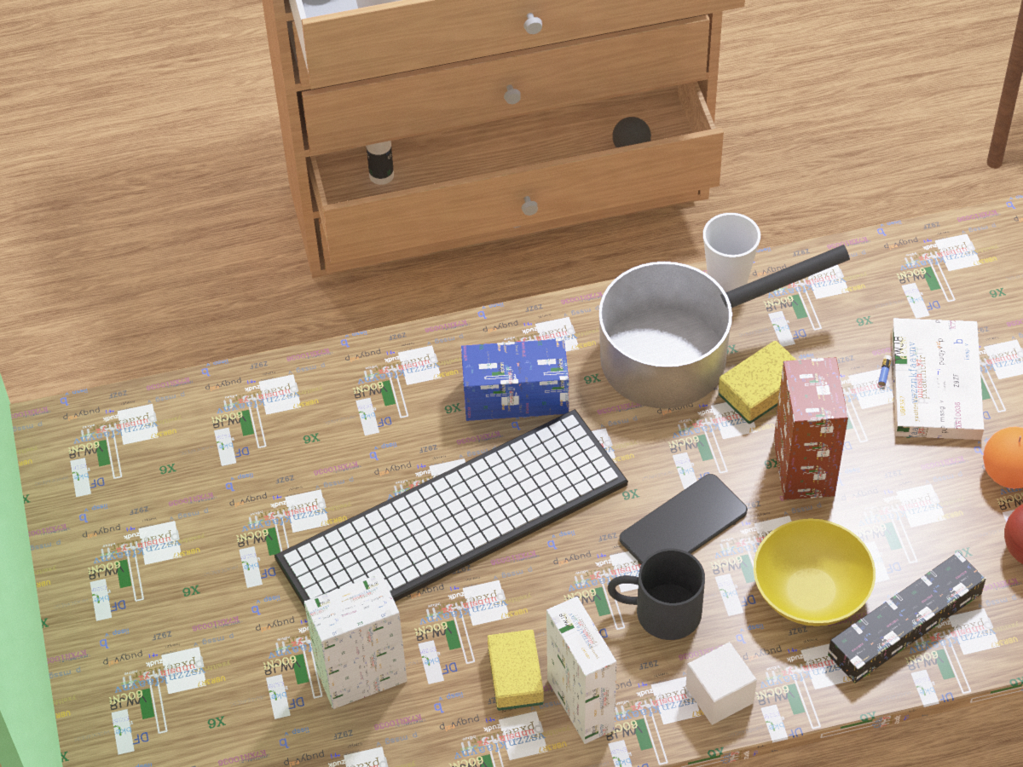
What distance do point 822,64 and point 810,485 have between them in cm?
166.3

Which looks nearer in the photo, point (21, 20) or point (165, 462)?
point (165, 462)

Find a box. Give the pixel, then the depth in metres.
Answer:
(906, 617), 2.784 metres

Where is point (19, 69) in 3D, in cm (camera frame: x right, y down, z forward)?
(-93.4, -59.6, 442.1)

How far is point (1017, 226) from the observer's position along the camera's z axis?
3185 mm

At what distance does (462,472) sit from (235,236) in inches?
53.15

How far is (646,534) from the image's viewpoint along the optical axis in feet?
9.496

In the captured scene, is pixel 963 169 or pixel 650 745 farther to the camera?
pixel 963 169

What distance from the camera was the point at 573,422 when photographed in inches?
117.58

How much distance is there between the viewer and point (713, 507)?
9.567 ft

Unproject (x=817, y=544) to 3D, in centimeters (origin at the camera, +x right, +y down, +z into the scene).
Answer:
(37.6, 19.8, 286.9)

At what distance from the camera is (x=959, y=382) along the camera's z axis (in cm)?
300.2

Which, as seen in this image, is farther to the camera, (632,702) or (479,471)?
(479,471)

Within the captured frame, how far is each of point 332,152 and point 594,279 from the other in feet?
1.671

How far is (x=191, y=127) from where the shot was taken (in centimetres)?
432.4

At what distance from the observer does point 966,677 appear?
2777mm

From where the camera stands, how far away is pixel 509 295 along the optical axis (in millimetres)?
4076

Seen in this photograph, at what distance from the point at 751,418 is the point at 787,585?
0.811ft
